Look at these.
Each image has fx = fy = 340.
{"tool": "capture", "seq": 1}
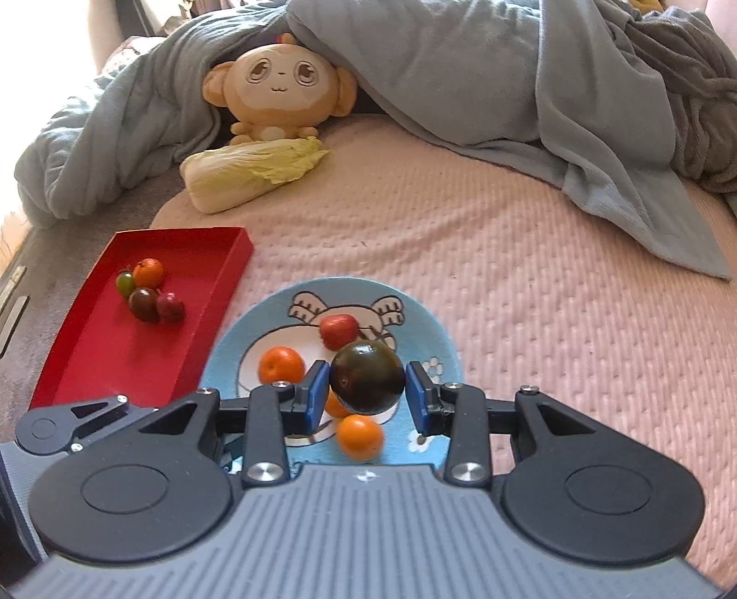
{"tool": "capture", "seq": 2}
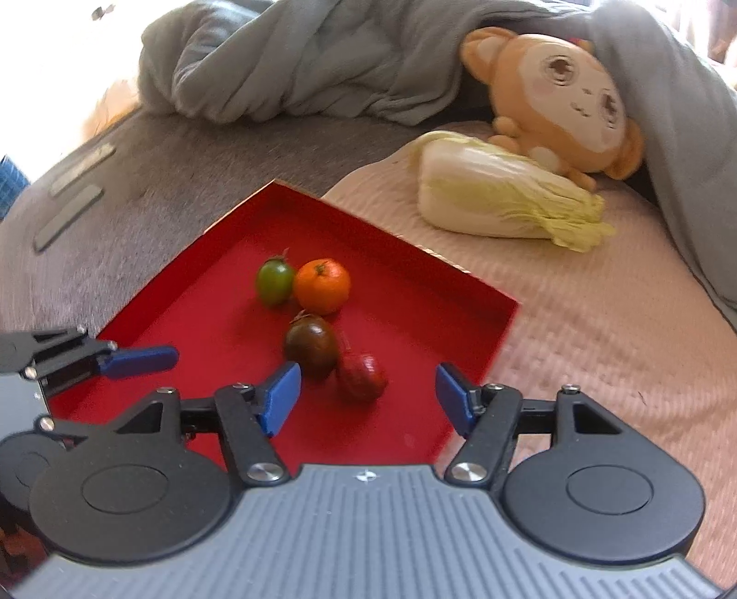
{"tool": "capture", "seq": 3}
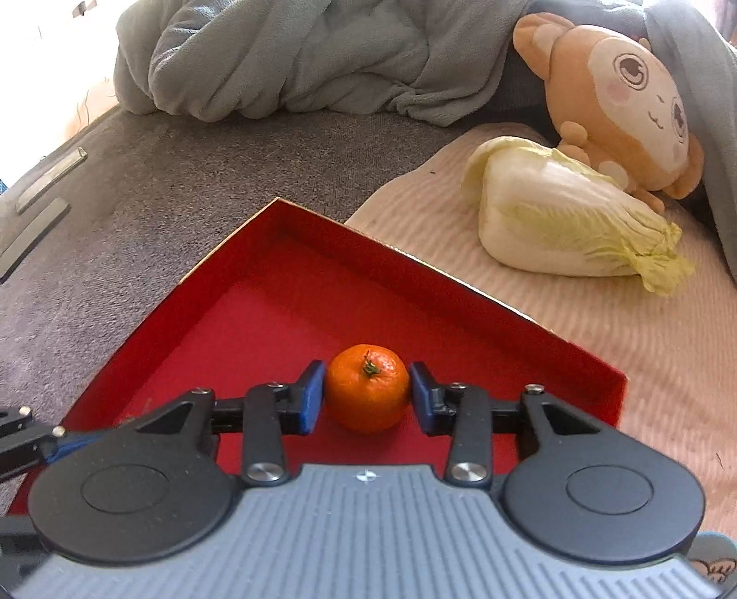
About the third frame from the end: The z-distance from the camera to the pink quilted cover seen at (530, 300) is 274 millimetres.
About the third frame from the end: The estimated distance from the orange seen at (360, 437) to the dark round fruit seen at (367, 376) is 103 millimetres.
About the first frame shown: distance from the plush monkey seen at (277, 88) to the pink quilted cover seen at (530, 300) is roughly 414 millimetres
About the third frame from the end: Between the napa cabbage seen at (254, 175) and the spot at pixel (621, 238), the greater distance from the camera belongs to the napa cabbage seen at (254, 175).
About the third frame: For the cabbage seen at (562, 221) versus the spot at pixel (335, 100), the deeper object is the spot at pixel (335, 100).
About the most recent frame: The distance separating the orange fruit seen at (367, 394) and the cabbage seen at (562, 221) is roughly 155 millimetres.
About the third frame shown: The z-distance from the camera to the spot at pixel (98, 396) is 143 millimetres.
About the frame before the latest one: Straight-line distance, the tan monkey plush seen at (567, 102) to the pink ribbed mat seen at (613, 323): 214 millimetres.
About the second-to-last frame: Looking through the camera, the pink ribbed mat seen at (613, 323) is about 231 millimetres away.
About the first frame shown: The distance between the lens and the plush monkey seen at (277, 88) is 409 millimetres.
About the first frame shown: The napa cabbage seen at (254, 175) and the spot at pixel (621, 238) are 432 millimetres apart.
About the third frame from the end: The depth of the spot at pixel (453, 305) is 286 millimetres.
